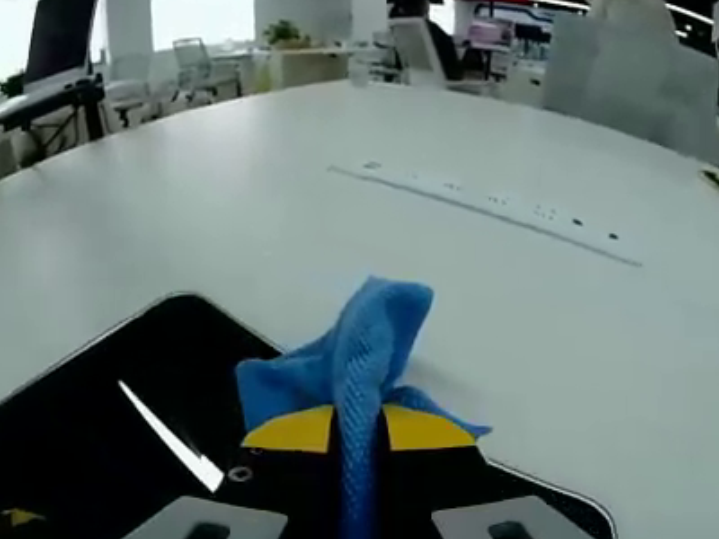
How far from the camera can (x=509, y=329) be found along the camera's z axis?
7.11 inches

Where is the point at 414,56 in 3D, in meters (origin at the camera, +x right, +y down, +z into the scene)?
(0.299, -1.104, 1.746)

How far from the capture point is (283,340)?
0.172m

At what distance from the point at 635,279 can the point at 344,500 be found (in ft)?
0.787

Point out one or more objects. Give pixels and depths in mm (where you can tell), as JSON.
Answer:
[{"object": "long white power strip", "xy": [479, 202], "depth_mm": 301}, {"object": "blue cloth", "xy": [355, 362], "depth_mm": 117}, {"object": "dark mirror", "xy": [112, 450]}]

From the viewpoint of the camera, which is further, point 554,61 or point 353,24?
point 353,24

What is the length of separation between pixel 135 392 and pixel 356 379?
0.317ft

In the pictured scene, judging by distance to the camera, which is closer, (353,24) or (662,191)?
(662,191)

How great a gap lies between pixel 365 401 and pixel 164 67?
5081mm

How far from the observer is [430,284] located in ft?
0.691

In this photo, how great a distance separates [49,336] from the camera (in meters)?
0.157

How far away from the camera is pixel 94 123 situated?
2.070 ft

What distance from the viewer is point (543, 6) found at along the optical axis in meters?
4.888

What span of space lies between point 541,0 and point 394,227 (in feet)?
23.409

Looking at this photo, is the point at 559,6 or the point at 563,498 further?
the point at 559,6

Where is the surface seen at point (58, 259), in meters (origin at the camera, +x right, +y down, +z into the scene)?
(-0.223, -0.003, 0.217)

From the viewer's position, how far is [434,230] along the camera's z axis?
0.858ft

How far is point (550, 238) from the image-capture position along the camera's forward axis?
259 millimetres
